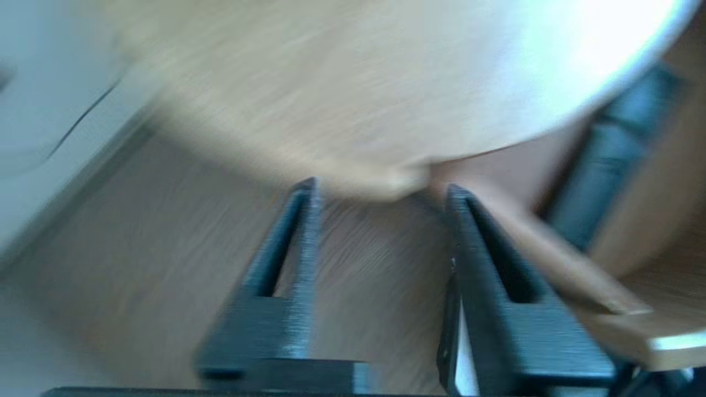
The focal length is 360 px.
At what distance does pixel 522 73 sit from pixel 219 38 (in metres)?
0.184

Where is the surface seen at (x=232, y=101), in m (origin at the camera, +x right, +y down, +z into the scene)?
(-0.070, -0.059, 0.208)

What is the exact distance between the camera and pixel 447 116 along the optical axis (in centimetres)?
21.9

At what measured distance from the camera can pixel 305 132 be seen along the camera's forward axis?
21.0 centimetres

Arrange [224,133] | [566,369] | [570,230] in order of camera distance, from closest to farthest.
[566,369] < [224,133] < [570,230]

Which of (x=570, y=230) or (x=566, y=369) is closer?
(x=566, y=369)

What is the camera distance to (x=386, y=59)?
218mm

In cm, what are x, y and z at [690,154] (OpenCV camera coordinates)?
(28.2, -4.1, 30.0)

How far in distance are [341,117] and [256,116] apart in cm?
4.9

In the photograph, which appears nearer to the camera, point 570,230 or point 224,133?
point 224,133

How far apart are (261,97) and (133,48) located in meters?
0.077

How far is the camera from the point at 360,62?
8.55 inches

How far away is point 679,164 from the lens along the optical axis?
29.8cm

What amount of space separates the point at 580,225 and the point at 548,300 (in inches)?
10.11

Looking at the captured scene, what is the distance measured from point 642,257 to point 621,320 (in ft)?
0.301

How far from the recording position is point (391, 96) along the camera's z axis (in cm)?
21.7

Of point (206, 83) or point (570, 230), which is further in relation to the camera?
point (570, 230)

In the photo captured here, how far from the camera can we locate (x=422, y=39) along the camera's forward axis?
21.9 cm

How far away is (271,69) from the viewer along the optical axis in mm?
212

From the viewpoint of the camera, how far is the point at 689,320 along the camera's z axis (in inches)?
9.11

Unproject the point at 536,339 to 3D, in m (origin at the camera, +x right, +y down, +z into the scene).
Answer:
(0.034, 0.026, 0.067)

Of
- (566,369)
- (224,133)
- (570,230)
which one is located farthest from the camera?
(570,230)

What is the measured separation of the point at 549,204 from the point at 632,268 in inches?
3.77
